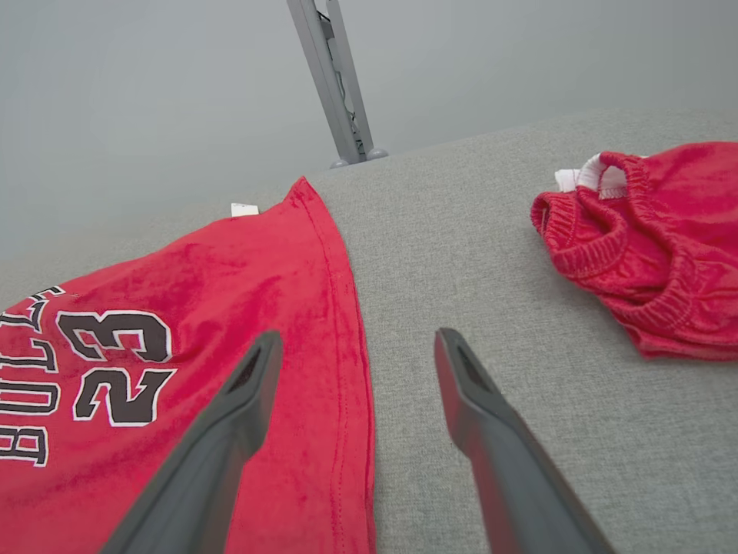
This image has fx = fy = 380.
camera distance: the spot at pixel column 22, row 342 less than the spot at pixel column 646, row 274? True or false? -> false
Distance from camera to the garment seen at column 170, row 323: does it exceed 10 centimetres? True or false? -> true
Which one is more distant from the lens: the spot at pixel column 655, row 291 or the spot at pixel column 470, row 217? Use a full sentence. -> Comparing the spot at pixel column 470, row 217 and the spot at pixel column 655, row 291, the more distant object is the spot at pixel column 470, row 217.
